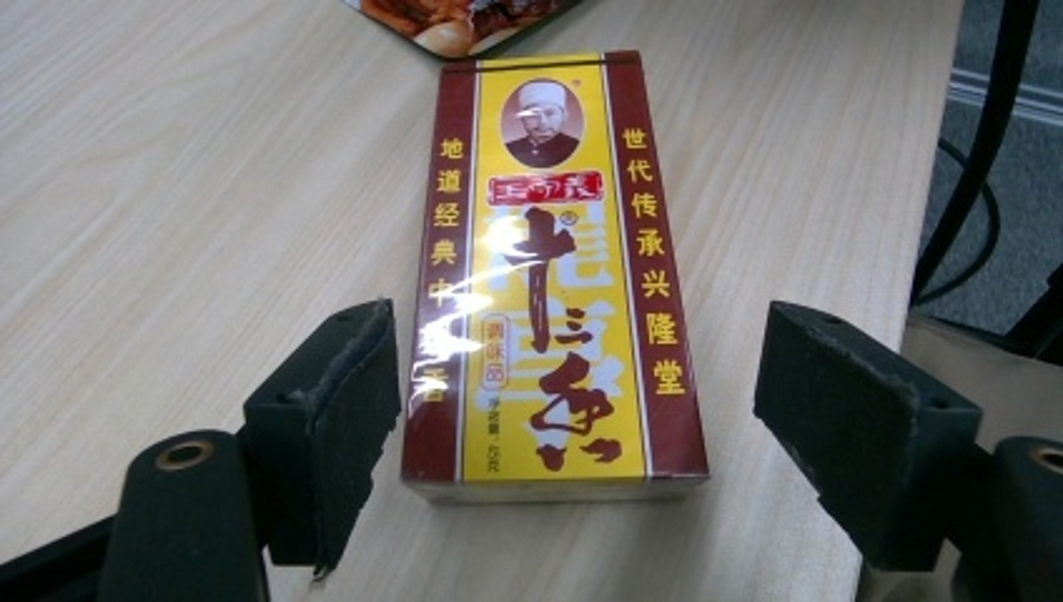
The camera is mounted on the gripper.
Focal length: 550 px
What's the grasp width for the box? A rough figure will do. Tell me briefly.
Answer: My estimate is 56 mm.
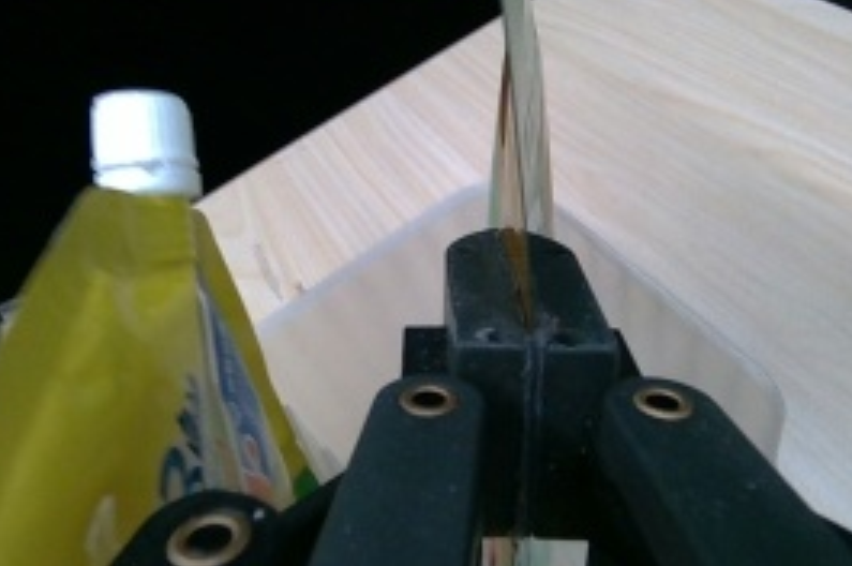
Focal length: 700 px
What's the grasp width for the white cap? A rough figure will do. Tell me briefly.
Answer: My estimate is 20 mm.
